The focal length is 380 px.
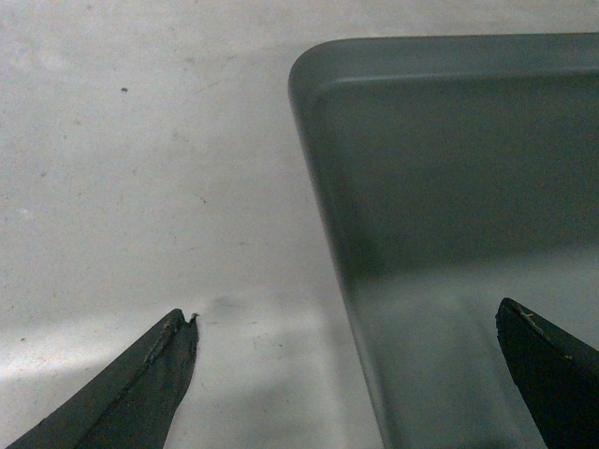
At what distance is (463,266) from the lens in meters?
0.123

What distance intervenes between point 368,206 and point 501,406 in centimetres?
7.1

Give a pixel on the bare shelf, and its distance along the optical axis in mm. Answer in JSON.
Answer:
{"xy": [141, 168], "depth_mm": 136}

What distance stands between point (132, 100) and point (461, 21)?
0.188 m

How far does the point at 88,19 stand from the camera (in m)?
0.176

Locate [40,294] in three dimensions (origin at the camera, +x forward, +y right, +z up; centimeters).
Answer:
(11.0, -7.7, -1.9)

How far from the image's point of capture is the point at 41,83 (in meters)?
0.153

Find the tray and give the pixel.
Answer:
(449,168)

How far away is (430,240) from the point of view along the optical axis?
0.416 ft

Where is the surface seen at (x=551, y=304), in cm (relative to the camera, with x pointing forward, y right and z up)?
(12.1, 8.0, -2.4)

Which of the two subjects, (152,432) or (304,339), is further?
(304,339)

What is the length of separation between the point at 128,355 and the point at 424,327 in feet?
0.254

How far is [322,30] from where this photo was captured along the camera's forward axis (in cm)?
19.5

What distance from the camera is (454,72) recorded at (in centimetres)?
18.6

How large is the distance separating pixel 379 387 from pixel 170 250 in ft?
0.244

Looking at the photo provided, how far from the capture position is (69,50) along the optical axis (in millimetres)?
164

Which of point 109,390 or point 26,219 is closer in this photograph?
point 109,390

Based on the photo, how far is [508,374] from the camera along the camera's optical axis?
10.4 centimetres

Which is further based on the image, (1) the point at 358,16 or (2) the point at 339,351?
(1) the point at 358,16
